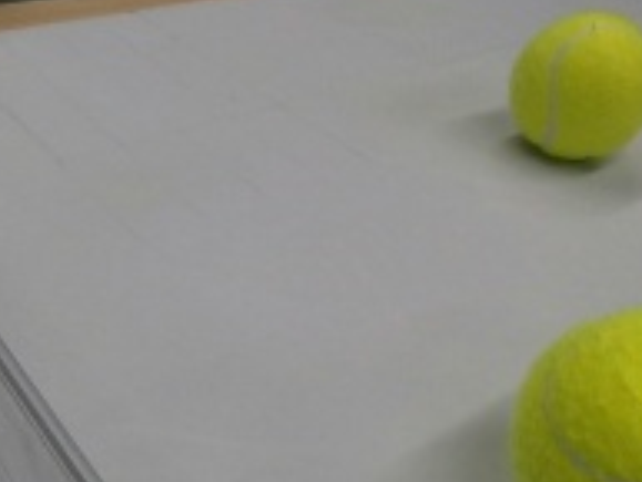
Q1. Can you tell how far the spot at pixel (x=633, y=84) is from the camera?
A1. About 327 mm.

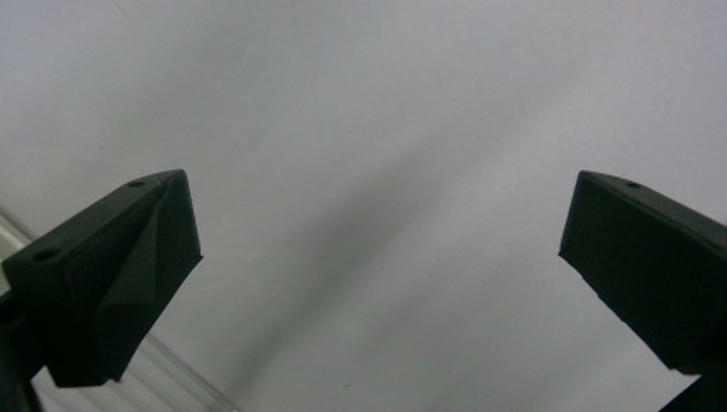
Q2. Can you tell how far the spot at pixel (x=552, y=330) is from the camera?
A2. About 164 mm.

